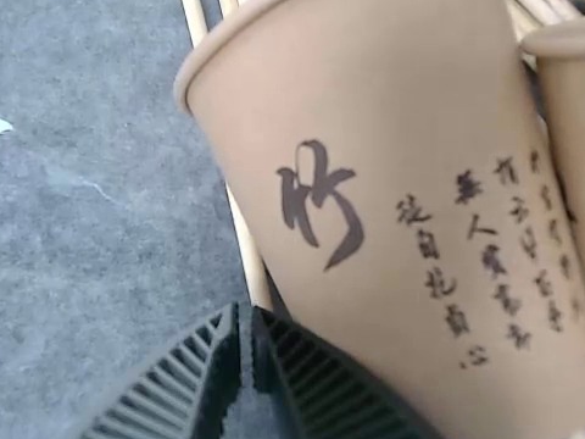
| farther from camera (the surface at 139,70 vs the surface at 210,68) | The surface at 139,70. |
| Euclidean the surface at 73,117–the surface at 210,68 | 8.1 cm. |
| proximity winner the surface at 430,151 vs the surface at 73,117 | The surface at 430,151. |
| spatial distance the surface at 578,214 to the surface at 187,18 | 12.9 cm. |
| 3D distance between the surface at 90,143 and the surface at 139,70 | 2.8 cm. |
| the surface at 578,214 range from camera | 10.5 cm. |
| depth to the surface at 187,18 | 17.7 cm. |
